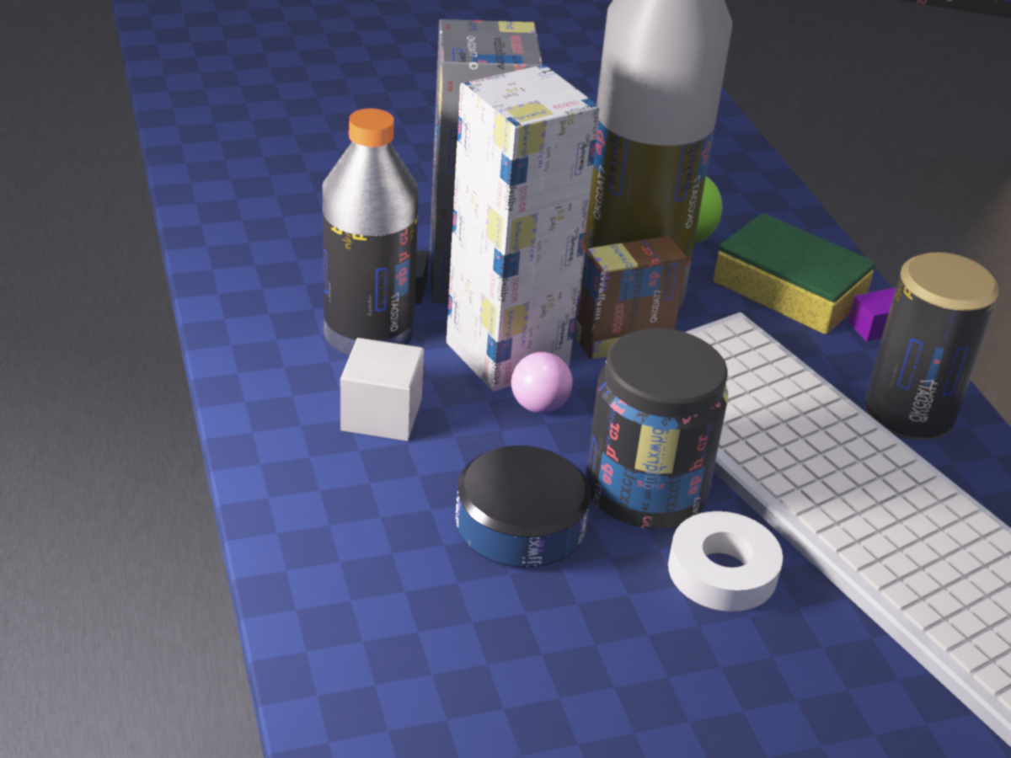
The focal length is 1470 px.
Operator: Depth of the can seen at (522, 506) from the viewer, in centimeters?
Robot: 92cm
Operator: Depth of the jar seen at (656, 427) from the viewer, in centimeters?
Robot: 90cm
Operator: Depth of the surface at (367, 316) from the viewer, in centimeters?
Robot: 106cm
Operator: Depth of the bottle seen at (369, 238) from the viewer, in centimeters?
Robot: 102cm
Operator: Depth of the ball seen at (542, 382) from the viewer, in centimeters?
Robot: 102cm
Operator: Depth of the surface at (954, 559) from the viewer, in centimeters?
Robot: 94cm
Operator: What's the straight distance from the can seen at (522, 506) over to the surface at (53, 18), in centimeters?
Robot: 258cm
